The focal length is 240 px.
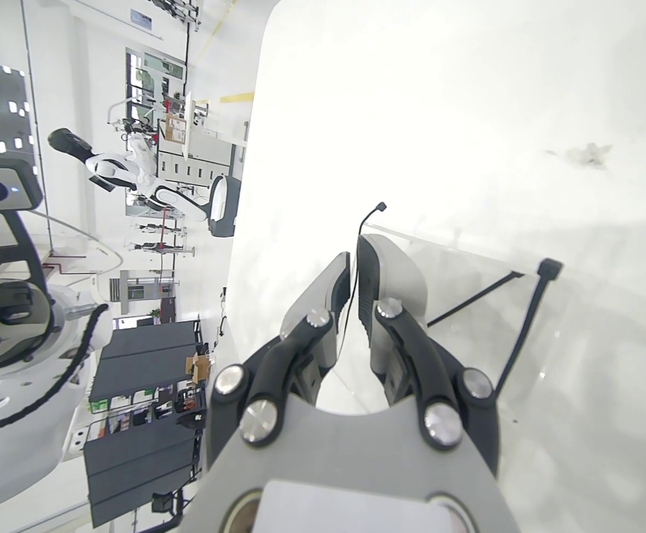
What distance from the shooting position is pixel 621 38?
0.226 ft

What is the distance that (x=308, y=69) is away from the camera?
274 millimetres

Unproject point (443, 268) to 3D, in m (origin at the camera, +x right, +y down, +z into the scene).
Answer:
(0.069, 0.001, 0.130)

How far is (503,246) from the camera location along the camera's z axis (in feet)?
0.340

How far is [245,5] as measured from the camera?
9.936 feet

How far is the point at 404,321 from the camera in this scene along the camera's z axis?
7.9cm

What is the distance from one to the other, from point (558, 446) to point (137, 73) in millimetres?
7031

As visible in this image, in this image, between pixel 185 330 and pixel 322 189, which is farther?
pixel 185 330

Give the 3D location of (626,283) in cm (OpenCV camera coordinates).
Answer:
(10.6, 0.6, 7.1)

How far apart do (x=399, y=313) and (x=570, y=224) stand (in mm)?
79

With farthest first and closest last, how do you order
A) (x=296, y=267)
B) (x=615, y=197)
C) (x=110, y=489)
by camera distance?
(x=110, y=489) > (x=296, y=267) > (x=615, y=197)

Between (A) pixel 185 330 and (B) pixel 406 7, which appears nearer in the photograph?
(B) pixel 406 7

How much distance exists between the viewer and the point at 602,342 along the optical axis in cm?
7.7

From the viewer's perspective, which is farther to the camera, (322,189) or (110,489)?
(110,489)

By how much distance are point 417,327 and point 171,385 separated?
204.85 inches

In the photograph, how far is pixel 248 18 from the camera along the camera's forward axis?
2919mm

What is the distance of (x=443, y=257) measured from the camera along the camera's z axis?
0.130m

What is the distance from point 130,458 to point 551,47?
5112mm

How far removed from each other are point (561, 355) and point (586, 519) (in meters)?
0.058

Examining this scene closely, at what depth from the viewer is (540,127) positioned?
91 mm

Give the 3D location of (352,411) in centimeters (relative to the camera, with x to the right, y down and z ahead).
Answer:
(2.5, 11.3, 19.6)

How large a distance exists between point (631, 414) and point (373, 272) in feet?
0.328

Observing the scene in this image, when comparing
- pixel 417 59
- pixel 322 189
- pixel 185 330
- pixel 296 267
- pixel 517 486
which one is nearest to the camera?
pixel 517 486
